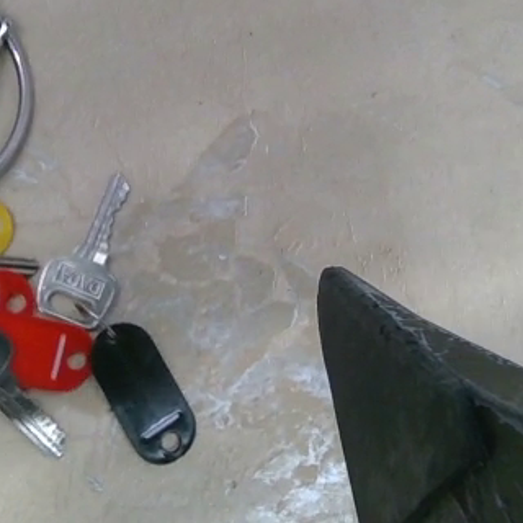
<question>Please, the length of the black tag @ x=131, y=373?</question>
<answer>1.9 in</answer>
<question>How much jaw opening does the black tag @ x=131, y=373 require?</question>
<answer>0.8 in</answer>
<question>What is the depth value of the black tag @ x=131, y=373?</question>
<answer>8.1 in</answer>
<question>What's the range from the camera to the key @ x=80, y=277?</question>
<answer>8.4 in</answer>
